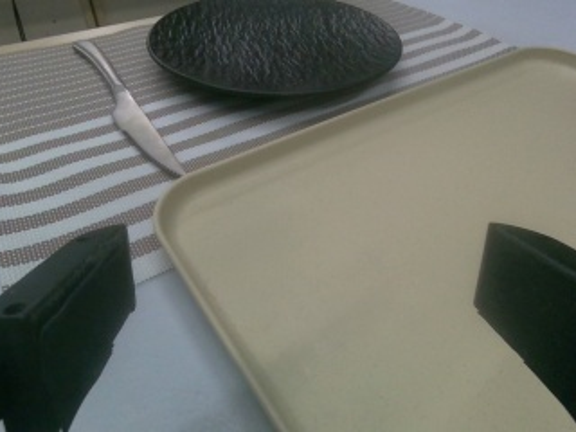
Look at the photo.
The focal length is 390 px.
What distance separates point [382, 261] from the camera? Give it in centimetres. About 19.1 centimetres.
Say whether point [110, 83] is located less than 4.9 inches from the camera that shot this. Nope.
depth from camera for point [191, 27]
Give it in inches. About 13.5 inches.
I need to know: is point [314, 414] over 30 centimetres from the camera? Nope.
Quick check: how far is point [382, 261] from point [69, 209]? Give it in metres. About 0.165 metres.
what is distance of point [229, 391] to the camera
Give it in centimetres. About 14.6 centimetres.
